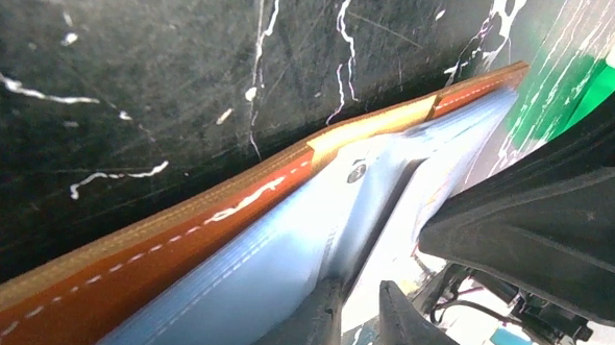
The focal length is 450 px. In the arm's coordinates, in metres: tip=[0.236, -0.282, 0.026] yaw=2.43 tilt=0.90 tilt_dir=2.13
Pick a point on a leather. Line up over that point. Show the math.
Leather: at (33, 323)
Spot straight below the gripper: (357, 285)
Offset right in the picture ≈ -0.054 m
Offset up in the picture ≈ 0.086 m, ignoring height (the point only appears below the landing spot because of the viewpoint)
Picture right, in the arm's axes = (cos(yaw), sin(yaw)) = (cos(2.43), sin(2.43)) = (-0.757, 0.653)
Picture up, in the arm's axes = (-sin(yaw), cos(yaw)) = (-0.653, -0.757)
Move = offset right × picture right + offset up × picture up = -0.054 × (-0.757, 0.653) + 0.086 × (-0.653, -0.757) = (-0.015, -0.100) m
Goal = tip + move = (0.236, -0.282) + (-0.015, -0.100) = (0.221, -0.382) m
Length of the move = √((-0.015)² + (-0.100)²) = 0.101 m
Lined up to begin with (within 0.02 m)? 0.101 ≥ 0.02, so no
